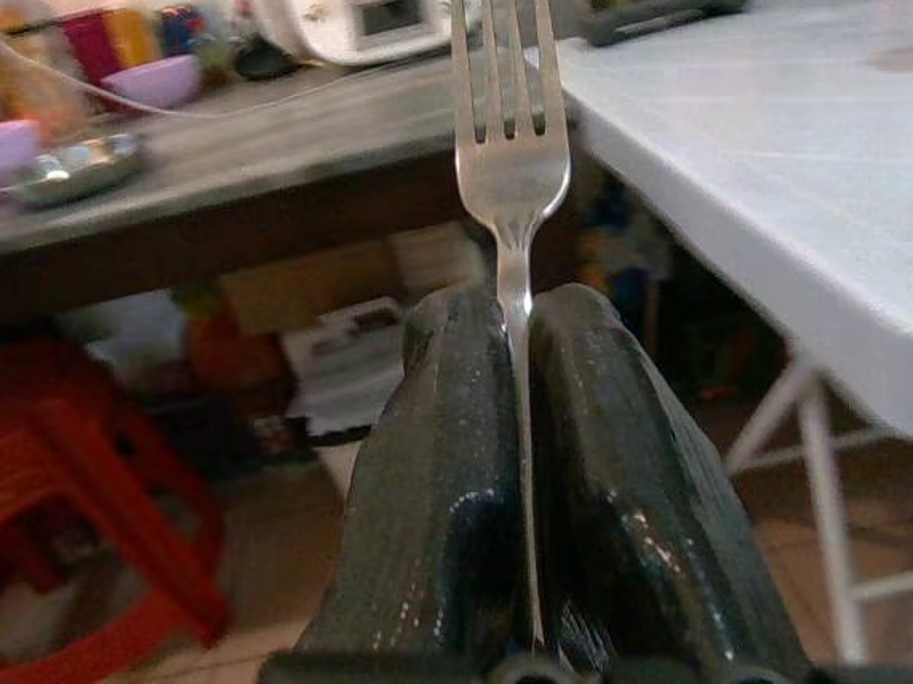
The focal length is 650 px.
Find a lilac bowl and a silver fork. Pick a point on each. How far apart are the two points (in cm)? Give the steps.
Lilac bowl: pixel (165, 83), depth ≈ 97.2 cm
Silver fork: pixel (514, 179), depth ≈ 11.6 cm
Difference in the image plane ≈ 53.9 cm
Depth difference = 97.2 − 11.6 = 85.6 cm
Straight-line distance = √(difference in the image plane² + depth difference²) = √(53.9² + 85.6²) = 101.2 cm
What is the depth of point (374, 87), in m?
0.790
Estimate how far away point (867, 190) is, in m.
0.301
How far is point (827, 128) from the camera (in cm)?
38.1
